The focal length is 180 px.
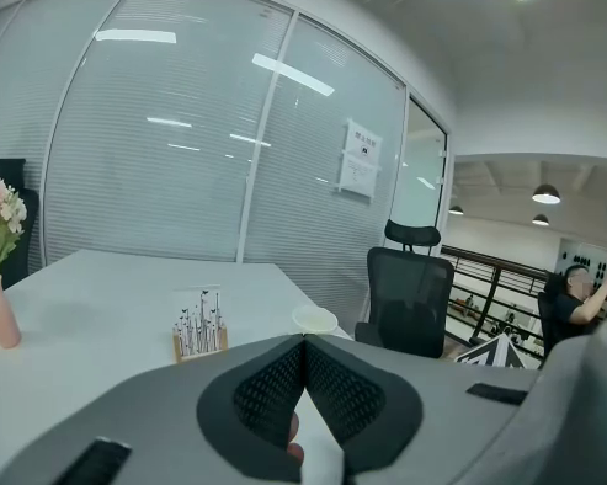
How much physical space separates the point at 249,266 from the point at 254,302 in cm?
36.5

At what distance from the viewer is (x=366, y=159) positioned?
1.187 meters

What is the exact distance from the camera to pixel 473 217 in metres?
4.552

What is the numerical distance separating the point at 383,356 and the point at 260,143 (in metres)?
1.014

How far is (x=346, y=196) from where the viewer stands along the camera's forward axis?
3.887 feet

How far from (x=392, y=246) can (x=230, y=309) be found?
1.374 metres

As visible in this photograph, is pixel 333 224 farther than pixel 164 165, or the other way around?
pixel 333 224

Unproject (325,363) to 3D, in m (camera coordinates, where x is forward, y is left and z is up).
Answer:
(0.080, -0.010, -0.059)

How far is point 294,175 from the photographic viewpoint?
3.296 feet

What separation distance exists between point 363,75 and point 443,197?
1593 millimetres

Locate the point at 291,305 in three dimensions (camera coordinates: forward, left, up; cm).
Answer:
(60.1, 4.1, -21.2)

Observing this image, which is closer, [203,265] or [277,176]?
[203,265]

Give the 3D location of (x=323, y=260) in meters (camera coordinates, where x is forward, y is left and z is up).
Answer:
(1.205, -0.129, -0.118)

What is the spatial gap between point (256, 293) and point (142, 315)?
0.365 metres

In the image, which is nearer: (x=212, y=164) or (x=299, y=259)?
(x=212, y=164)

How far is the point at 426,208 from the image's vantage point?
1741 millimetres

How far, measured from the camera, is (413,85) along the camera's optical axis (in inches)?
50.31

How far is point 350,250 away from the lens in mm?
1294

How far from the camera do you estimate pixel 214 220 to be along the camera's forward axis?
0.869 meters

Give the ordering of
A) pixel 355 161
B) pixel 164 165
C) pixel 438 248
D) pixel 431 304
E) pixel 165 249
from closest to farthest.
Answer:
pixel 164 165 < pixel 165 249 < pixel 431 304 < pixel 355 161 < pixel 438 248

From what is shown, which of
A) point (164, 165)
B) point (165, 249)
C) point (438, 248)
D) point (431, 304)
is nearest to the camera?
point (164, 165)

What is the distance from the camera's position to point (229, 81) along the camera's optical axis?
73.0 cm

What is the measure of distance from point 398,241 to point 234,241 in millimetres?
945
